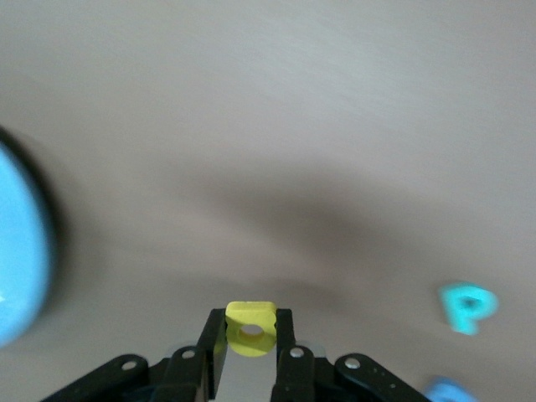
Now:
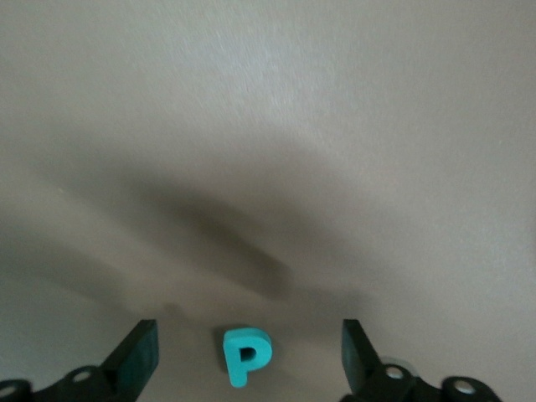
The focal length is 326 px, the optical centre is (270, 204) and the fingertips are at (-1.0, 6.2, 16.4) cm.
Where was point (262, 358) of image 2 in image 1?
[485, 307]
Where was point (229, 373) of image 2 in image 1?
[454, 322]
